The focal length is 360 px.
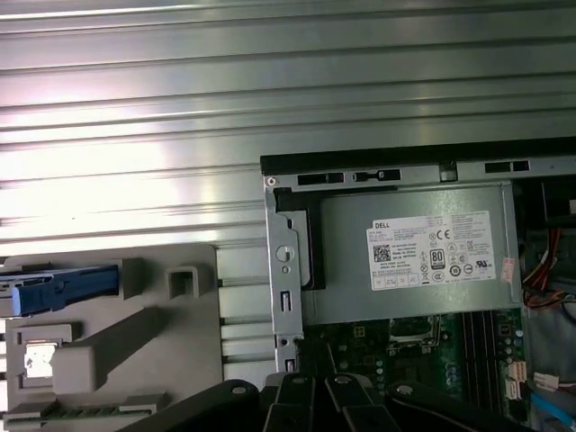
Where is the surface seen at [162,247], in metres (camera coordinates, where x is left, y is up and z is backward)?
(0.130, -0.027, -0.369)

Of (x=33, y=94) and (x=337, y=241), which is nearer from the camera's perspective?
(x=337, y=241)

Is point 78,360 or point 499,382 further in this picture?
point 499,382

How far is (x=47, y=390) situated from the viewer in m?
0.346

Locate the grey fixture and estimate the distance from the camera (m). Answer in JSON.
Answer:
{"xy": [135, 347], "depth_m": 0.308}

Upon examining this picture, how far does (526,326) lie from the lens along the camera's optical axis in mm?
363

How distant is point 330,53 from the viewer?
0.384 meters

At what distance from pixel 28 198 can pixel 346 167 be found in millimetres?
350

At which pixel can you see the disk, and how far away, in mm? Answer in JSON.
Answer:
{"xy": [55, 287], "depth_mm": 237}

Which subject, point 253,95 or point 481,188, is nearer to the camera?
point 481,188

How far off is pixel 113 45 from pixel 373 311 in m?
0.380

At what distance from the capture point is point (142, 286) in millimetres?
364

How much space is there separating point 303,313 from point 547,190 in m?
0.171

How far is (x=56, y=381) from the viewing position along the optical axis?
8.79 inches

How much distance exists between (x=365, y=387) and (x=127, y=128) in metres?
0.363

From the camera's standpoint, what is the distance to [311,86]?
383 mm

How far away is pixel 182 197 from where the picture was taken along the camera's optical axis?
1.231 ft

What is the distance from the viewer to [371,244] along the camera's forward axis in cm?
21.7

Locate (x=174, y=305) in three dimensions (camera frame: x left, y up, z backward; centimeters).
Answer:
(11.7, -8.7, -36.5)
